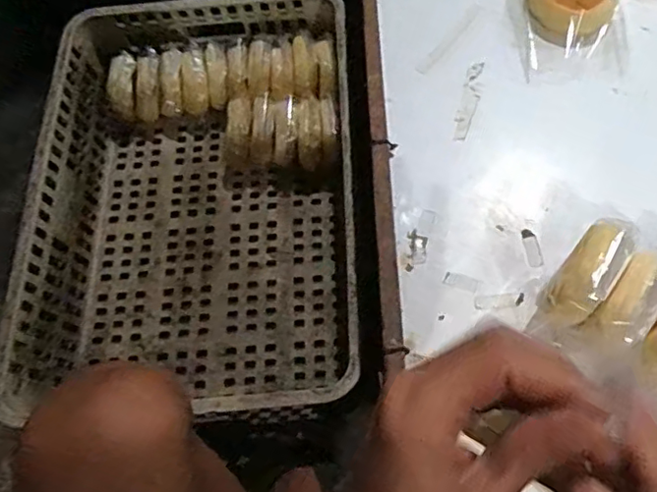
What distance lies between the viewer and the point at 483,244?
537mm

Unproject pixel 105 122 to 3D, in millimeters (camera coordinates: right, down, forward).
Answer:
(-344, -194, 981)

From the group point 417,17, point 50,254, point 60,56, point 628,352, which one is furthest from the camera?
point 60,56

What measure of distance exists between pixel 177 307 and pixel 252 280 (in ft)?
0.362

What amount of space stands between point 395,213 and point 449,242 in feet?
0.189

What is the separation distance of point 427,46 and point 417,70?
0.114ft

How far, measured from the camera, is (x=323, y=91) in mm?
893

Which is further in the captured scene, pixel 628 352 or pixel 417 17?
pixel 417 17

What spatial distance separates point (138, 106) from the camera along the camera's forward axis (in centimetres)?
97.1

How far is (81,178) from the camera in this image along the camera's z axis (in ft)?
2.984

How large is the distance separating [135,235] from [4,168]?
37.8 centimetres

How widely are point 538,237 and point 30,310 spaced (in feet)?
1.989

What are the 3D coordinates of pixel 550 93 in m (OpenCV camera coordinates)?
(0.232, -0.159, 0.596)

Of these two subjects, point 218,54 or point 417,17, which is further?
point 218,54

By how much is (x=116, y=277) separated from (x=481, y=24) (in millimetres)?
608

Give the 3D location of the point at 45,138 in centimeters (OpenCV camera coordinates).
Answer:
(-36.9, -14.1, 83.5)

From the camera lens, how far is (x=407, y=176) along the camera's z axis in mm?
578

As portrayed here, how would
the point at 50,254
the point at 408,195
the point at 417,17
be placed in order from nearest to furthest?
the point at 408,195 → the point at 417,17 → the point at 50,254

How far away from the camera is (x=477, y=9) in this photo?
659 millimetres

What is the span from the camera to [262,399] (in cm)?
66.5

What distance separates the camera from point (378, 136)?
0.590 meters

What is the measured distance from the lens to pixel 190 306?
86.1cm
